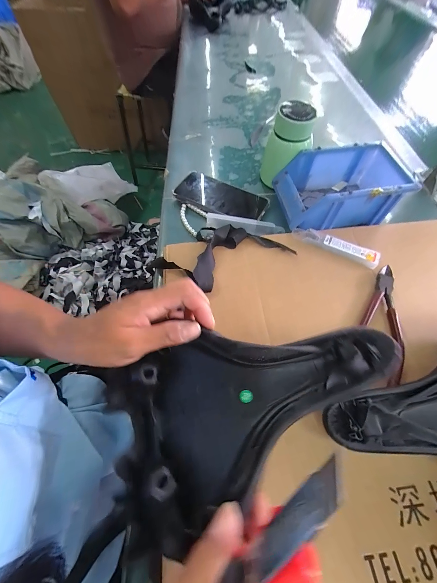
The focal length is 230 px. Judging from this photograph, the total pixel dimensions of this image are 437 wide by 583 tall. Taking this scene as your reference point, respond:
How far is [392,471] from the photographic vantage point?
21.9 cm

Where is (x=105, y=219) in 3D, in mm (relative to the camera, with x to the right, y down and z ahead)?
(-619, -398, 1251)

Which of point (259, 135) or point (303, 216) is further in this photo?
point (259, 135)

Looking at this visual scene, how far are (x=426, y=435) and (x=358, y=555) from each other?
0.386ft

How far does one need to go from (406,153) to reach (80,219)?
4.145 feet

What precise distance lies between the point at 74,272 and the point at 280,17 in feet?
5.802

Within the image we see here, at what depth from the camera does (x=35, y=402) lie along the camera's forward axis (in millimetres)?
212

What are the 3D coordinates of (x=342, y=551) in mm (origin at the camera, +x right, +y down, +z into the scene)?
(106, 222, 195)

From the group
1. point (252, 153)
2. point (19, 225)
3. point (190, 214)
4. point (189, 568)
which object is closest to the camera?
point (189, 568)

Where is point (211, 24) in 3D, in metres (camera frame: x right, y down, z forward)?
(-0.031, -1.160, 0.989)

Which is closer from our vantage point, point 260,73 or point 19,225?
point 260,73

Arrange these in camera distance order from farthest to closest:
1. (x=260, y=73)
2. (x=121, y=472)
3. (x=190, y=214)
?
(x=260, y=73), (x=190, y=214), (x=121, y=472)

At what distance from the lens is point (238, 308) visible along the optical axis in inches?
12.68

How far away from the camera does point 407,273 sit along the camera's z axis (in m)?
0.363

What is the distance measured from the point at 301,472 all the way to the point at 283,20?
6.589 feet

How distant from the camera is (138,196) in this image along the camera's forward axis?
5.358ft

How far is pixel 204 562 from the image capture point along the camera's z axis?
0.125m

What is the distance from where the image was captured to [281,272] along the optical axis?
321mm

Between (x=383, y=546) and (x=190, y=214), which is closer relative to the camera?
(x=383, y=546)

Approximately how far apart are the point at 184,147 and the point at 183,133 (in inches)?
1.38

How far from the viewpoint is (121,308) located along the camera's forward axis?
0.188 meters

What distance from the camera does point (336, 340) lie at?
0.630 feet

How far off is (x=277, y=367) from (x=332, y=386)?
44 millimetres
